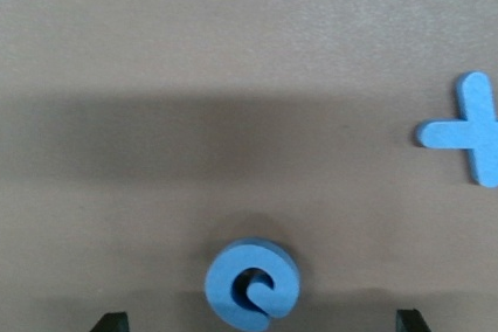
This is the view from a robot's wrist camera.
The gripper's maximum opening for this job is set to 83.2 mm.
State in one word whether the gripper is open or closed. Open
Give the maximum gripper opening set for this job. 83.2 mm
Could you tell me the width of the curled blue letter @ (253, 285) (inches)? Digits only. 1.2
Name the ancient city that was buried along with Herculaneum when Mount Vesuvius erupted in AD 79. The city was Pompeii.
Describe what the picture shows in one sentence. Two blue pieces, one curled and one with crossing arms, lie on a plain grey-brown surface, with dark gripper tips showing at the bottom edge.
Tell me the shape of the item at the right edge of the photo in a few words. A cross or plus sign
